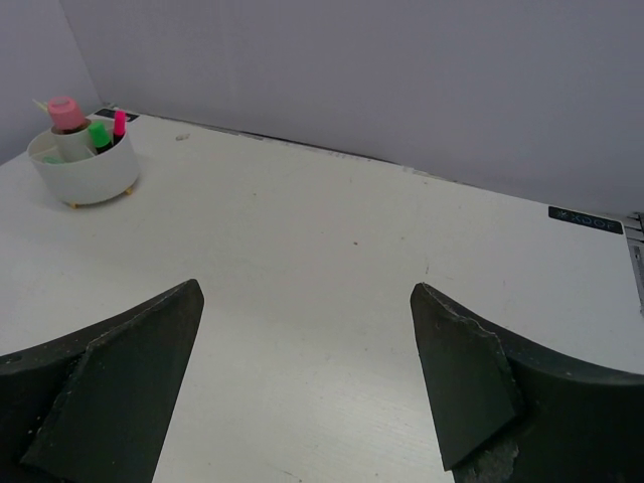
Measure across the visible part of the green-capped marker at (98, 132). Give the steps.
True size ≈ 4.5 cm
Edges: (94, 121), (105, 150)
Apparent size = sqrt((105 - 94)^2 + (150 - 121)^2) = 31 px
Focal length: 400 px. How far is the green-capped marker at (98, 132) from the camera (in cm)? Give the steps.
Depth = focal length * true size / apparent size = 400 * 4.5 / 31 = 58.1 cm
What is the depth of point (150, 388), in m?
0.107
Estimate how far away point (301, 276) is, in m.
0.552
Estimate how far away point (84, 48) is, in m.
0.880
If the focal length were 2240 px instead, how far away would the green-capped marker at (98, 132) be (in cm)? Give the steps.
Depth = focal length * true size / apparent size = 2240 * 4.5 / 31 = 325.2 cm
